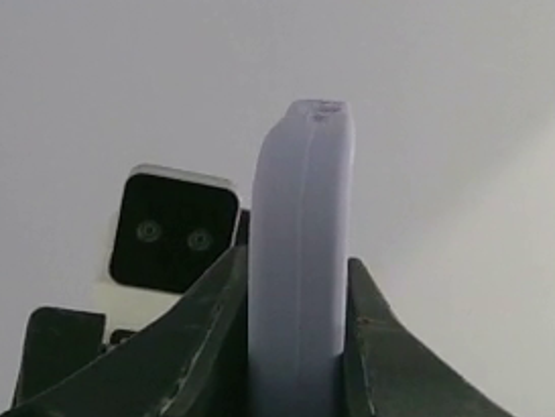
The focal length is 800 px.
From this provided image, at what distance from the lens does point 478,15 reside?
0.898 metres

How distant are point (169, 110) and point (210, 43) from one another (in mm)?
82

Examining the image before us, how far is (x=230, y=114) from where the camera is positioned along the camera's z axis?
2.714 ft

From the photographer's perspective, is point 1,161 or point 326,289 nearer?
point 326,289

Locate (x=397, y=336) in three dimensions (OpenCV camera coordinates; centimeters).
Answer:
(1.5, 1.6, 10.1)

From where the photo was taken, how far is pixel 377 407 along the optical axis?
3.08 inches

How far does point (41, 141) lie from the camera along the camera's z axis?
784mm

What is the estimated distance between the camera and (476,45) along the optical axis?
0.897 metres

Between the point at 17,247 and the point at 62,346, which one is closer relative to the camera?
the point at 62,346

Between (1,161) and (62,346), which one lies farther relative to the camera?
(1,161)

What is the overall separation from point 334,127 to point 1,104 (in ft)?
2.393

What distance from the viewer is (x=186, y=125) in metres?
0.816

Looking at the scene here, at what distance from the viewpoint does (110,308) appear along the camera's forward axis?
0.279 metres

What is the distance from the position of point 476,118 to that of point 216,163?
302 millimetres

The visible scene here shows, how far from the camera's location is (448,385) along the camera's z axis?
0.086 m

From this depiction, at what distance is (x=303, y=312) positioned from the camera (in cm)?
10.1

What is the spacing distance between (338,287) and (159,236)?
7.50 inches

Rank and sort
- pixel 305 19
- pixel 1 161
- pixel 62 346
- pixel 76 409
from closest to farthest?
1. pixel 76 409
2. pixel 62 346
3. pixel 1 161
4. pixel 305 19

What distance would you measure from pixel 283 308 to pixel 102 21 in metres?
0.747

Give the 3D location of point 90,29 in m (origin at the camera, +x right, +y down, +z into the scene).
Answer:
(-0.185, -0.178, 0.797)

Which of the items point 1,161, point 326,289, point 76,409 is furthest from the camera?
point 1,161

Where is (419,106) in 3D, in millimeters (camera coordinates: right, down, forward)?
(158, -113, 878)

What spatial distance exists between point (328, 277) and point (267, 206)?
0.47 inches
